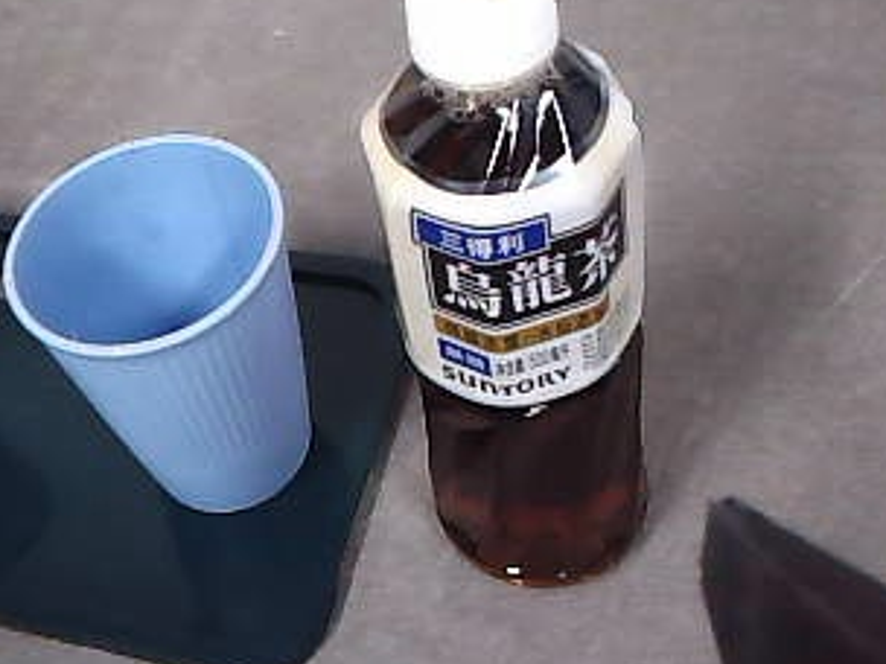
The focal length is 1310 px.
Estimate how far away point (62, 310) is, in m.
0.396
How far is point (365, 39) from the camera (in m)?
0.575
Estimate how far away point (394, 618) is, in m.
0.400
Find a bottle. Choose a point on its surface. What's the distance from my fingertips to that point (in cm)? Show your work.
Where the fingertips would meet: at (261, 546), depth ~ 12.3 cm
Bottle: at (502, 147), depth ~ 27.7 cm
Forward = object depth - fingertip depth = 27.7 - 12.3 = 15.4 cm
Right of the fingertips ~ 5.2 cm
Down from the fingertips ~ -4.7 cm
Straight-line distance = sqrt(forward**2 + right**2 + down**2) = sqrt(15.4**2 + 5.2**2 + (-4.7)**2) = 16.9 cm
